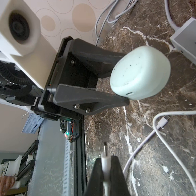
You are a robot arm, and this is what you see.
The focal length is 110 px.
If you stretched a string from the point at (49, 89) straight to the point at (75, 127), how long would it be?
Looks like 31.0 centimetres.
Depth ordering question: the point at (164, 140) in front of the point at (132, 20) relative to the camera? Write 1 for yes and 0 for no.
1
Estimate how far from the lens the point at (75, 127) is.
It's 43.1 centimetres away.
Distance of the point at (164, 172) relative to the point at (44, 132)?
Best guess: 74.3 centimetres.
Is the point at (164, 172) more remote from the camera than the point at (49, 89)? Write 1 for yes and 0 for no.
1
